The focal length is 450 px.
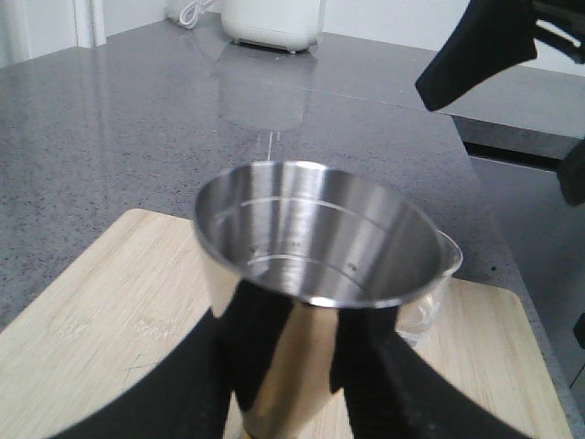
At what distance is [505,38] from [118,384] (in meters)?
0.259

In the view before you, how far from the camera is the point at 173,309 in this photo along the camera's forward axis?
249 mm

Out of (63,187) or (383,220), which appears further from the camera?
(63,187)

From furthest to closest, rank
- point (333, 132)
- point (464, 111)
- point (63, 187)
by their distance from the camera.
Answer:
point (464, 111)
point (333, 132)
point (63, 187)

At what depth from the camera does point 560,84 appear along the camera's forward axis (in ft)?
3.415

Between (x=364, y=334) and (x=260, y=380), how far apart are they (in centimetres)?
2.4

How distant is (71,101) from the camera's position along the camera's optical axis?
0.544m

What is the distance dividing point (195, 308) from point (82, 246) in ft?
0.368

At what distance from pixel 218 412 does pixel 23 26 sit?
0.717 meters

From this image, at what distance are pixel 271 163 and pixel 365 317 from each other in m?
0.044

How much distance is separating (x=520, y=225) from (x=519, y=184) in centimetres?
7.9

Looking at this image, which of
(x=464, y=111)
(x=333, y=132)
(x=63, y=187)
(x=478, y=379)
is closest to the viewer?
(x=478, y=379)

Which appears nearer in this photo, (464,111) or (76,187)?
(76,187)

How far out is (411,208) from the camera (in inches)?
3.64

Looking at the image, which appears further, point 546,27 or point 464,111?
point 464,111

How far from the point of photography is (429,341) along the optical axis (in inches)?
9.98

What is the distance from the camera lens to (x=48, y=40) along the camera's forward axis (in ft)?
2.273

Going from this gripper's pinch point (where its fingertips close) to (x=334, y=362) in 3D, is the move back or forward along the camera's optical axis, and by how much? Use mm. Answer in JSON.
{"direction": "back", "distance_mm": 37}

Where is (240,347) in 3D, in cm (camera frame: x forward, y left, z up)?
(8.1, 0.9, -2.6)

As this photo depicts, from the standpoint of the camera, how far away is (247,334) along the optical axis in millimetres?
76

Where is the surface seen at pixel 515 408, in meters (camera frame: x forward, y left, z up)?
(0.221, -0.108, -0.101)

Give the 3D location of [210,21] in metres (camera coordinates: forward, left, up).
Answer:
(1.131, 0.205, 0.448)

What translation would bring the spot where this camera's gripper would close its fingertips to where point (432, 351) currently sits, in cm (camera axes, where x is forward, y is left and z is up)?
(13.1, -7.7, -4.9)

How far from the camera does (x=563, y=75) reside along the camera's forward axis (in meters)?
1.150

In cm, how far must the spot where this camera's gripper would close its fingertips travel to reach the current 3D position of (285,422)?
2.3

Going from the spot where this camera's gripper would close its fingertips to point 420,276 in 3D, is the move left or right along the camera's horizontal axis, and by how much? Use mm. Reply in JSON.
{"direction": "right", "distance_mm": 24}

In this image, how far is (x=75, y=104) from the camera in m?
0.537
